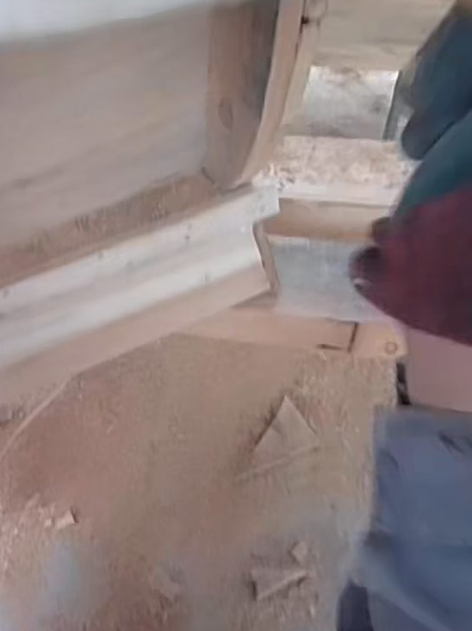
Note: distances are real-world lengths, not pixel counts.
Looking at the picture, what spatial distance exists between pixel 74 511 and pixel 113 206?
70.0 cm

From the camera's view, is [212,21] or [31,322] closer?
[212,21]

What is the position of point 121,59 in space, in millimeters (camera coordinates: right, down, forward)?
(-82, -181, 401)

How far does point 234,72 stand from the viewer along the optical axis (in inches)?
17.50

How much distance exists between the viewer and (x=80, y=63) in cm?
38.6

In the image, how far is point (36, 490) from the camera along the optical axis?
106.1 centimetres

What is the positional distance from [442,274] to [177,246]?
380 millimetres

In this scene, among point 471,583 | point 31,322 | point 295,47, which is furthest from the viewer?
point 31,322

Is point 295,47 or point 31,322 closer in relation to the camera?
point 295,47

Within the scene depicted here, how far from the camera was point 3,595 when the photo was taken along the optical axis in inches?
37.31

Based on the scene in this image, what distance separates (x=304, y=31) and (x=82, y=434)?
91.5 cm

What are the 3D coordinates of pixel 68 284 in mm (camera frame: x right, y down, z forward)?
(-148, -28, 496)

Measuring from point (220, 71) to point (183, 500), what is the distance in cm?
80.9

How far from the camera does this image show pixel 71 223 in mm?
525

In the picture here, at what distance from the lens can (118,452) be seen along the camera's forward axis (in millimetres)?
1118

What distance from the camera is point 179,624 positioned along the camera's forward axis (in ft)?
3.105

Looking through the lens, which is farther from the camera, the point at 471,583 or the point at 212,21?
the point at 212,21

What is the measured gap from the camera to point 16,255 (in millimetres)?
492

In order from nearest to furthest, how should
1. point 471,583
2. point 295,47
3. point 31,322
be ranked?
point 471,583
point 295,47
point 31,322

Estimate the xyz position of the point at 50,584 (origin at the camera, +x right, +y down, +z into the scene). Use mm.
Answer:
(-312, 439, 963)

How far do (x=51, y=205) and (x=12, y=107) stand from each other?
0.129 metres

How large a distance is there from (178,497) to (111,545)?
0.143 metres

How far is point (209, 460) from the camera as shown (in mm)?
1127
